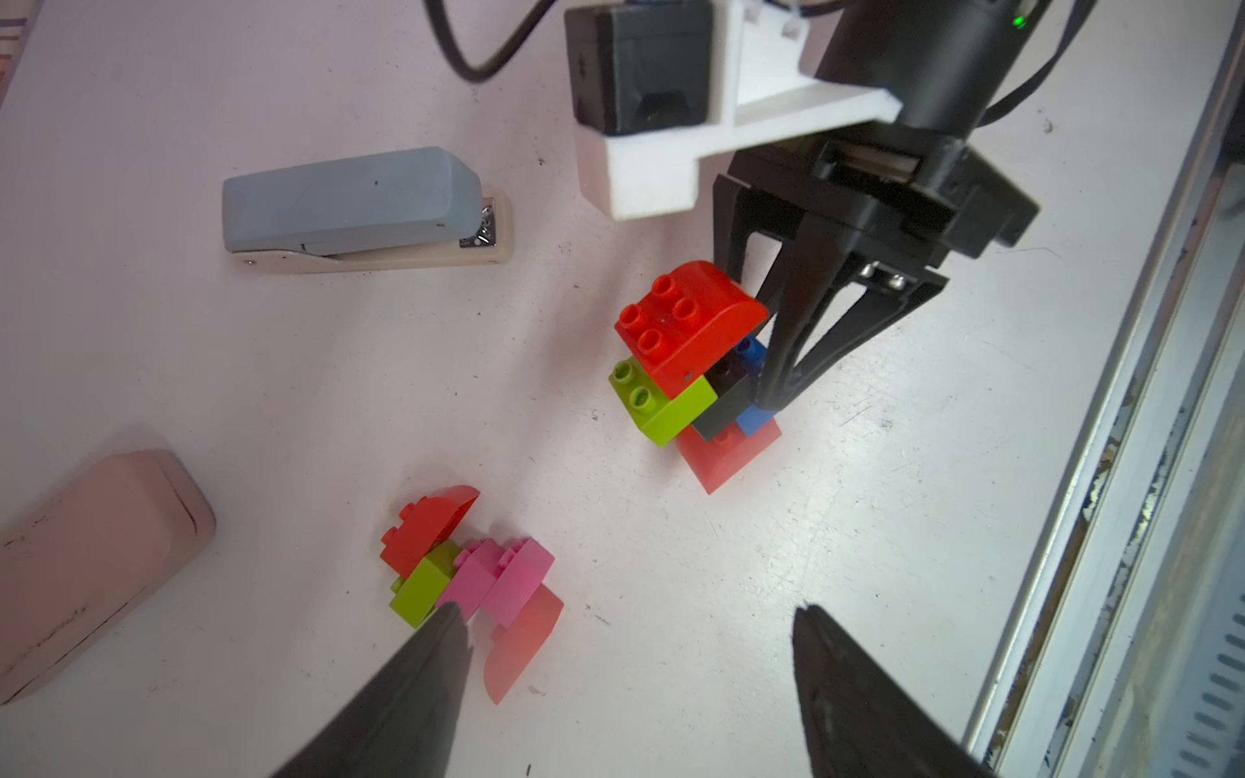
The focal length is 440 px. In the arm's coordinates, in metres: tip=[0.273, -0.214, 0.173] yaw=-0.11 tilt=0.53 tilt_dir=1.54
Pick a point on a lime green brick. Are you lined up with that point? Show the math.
Lime green brick: at (421, 590)
Going straight down, the gripper lands at: (638, 492)
Error right in the picture ≈ -0.115 m
Error up in the picture ≈ -0.043 m
Picture right, in the arm's axes = (cos(yaw), sin(yaw)) = (cos(-0.11), sin(-0.11)) = (0.994, -0.110)
Picture up, in the arm's axes = (-sin(yaw), cos(yaw)) = (0.110, 0.994)
Move = error right * picture right + error up * picture up = -0.115 * (0.994, -0.110) + (-0.043) * (0.110, 0.994) = (-0.119, -0.030) m
Target = tip + move = (0.273, -0.214) + (-0.119, -0.030) = (0.154, -0.244) m
Distance to move = sqrt((-0.119)^2 + (-0.030)^2) = 0.123 m
Lined up (within 0.02 m)? 0.123 >= 0.02, so no
